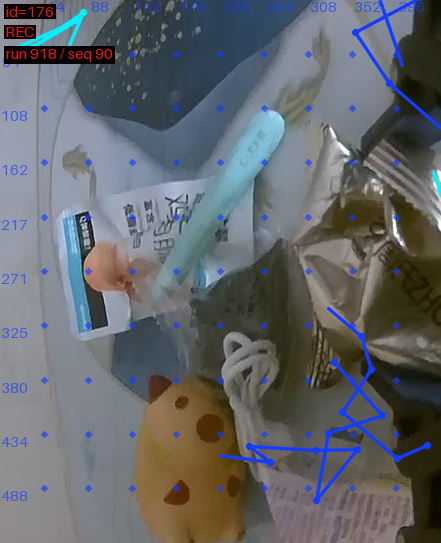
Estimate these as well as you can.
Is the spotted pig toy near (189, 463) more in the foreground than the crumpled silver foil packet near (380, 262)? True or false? false
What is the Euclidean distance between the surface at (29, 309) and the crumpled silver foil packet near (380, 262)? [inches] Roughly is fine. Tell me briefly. Roughly 12 inches.
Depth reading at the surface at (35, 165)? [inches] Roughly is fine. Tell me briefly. Estimated at 14 inches.
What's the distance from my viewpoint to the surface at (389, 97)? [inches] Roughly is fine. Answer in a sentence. It's roughly 7 inches from the lens.
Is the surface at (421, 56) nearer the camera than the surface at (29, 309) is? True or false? true
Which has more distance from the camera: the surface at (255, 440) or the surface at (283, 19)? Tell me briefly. The surface at (283, 19), I'd say.
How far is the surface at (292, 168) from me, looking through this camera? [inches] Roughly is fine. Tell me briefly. Approximately 8 inches.
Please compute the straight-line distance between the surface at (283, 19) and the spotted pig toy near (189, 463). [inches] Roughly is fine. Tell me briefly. About 7 inches.
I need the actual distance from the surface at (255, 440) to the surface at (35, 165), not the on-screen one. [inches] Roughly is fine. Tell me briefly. Roughly 11 inches in a straight line.
